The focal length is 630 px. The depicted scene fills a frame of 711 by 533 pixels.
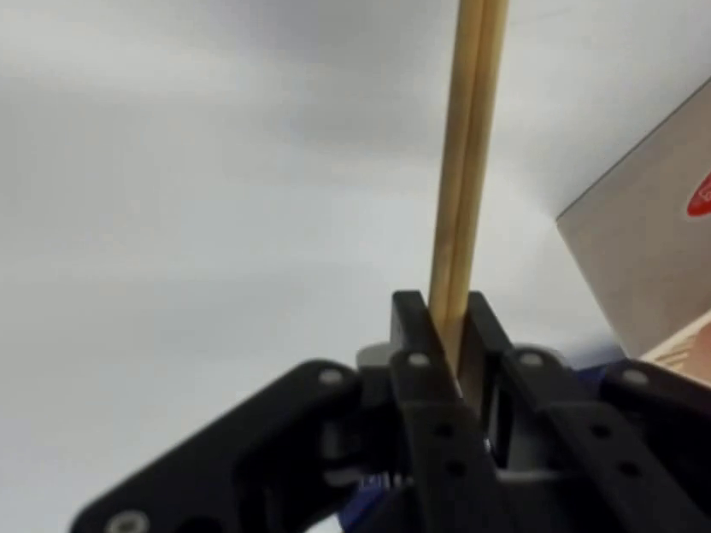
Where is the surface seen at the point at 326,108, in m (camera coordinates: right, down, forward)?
(-0.009, -0.045, 0.180)

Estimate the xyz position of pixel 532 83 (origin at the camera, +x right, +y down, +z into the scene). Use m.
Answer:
(0.051, -0.053, 0.185)

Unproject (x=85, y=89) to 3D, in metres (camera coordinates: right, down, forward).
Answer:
(-0.072, -0.047, 0.164)

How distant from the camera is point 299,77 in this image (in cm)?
17.2

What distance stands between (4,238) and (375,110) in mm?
124

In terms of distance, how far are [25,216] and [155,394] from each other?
103 millimetres

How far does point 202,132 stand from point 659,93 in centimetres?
13.7

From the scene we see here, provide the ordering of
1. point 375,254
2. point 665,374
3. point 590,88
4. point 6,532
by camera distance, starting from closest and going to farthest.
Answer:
point 665,374 < point 590,88 < point 375,254 < point 6,532

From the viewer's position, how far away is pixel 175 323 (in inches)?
9.20

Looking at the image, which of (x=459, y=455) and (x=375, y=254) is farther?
(x=375, y=254)

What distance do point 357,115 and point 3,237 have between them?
11.8 cm

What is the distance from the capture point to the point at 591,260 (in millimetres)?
207

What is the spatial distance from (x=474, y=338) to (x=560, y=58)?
0.290 feet

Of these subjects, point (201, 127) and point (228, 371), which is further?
point (228, 371)

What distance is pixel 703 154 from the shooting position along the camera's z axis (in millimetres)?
187

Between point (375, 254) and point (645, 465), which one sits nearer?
point (645, 465)

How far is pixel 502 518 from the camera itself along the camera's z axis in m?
0.078

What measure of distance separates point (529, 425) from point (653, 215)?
0.358 feet

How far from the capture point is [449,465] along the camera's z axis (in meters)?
0.090

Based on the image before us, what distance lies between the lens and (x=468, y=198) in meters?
0.143

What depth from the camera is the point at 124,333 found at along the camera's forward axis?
0.234m

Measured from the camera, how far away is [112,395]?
0.259 meters

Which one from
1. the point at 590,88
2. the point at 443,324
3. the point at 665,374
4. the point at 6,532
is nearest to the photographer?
the point at 665,374
